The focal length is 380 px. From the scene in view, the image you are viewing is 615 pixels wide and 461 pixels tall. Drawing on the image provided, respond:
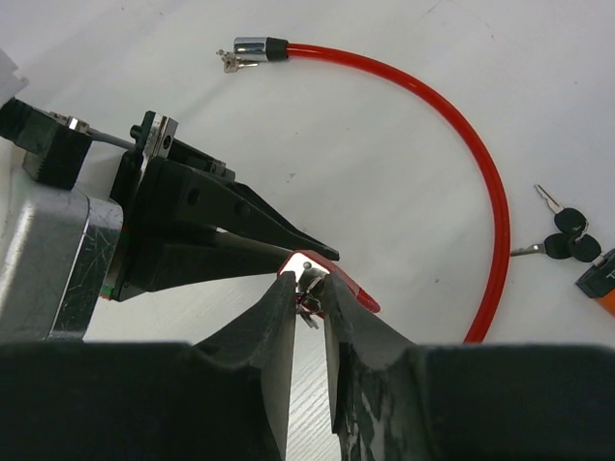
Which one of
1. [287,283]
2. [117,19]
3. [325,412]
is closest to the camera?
[287,283]

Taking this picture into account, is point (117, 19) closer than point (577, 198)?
No

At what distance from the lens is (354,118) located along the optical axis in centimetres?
39.4

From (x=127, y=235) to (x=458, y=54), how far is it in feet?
1.26

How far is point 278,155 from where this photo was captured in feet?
1.30

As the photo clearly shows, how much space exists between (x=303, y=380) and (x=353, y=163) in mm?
209

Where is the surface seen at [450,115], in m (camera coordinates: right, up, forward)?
(0.140, 0.112, 0.368)

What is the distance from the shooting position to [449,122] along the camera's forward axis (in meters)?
0.37

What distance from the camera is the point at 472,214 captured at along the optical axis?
13.48 inches

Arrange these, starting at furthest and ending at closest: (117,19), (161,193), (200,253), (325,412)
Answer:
(117,19) > (325,412) > (200,253) > (161,193)

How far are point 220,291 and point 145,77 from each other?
28.8 cm

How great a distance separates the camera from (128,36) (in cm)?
48.9

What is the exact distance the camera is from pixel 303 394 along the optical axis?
322 mm

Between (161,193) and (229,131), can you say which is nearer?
(161,193)

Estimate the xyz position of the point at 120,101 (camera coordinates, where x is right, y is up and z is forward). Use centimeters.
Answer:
(-22.6, 15.6, 45.9)

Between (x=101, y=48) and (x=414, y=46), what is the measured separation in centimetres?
39.4

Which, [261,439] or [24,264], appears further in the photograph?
[24,264]

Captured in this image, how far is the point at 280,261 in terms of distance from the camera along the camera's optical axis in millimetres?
206

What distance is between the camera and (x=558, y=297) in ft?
1.01

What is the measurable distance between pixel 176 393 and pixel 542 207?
14.75 inches

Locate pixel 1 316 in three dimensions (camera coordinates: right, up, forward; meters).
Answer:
(-0.073, -0.020, 0.090)

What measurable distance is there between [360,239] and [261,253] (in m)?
0.17

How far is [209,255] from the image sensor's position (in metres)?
0.17
